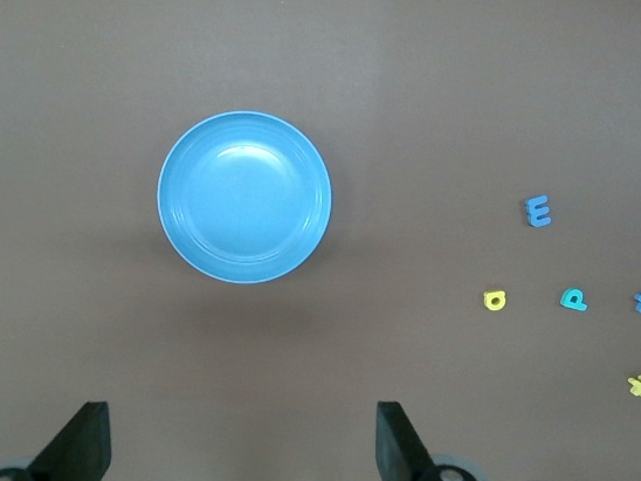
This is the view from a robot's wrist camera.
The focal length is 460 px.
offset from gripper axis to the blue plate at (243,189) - left: 2 cm, up: 9 cm
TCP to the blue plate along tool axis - 37 cm
